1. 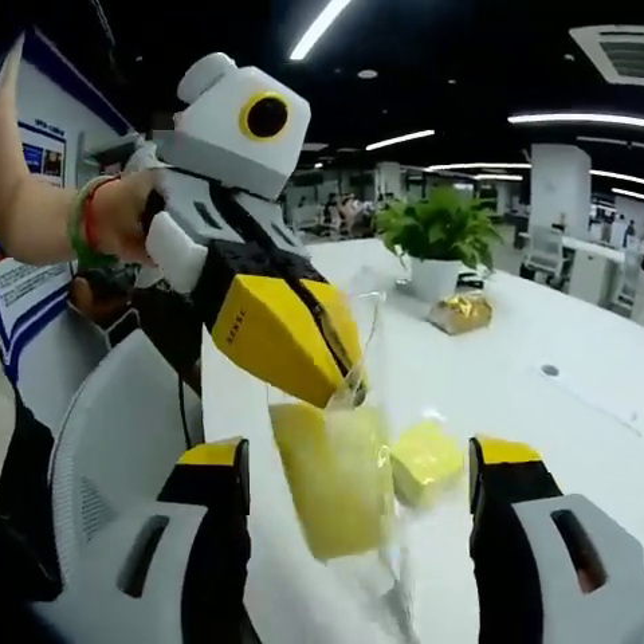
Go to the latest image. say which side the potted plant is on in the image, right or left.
right

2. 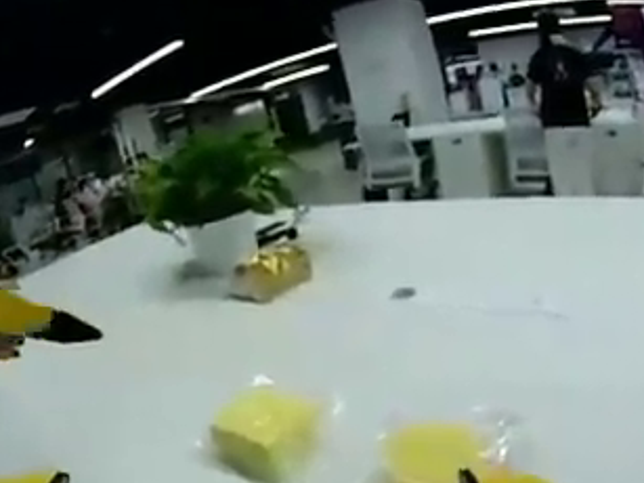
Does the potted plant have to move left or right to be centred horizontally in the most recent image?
right

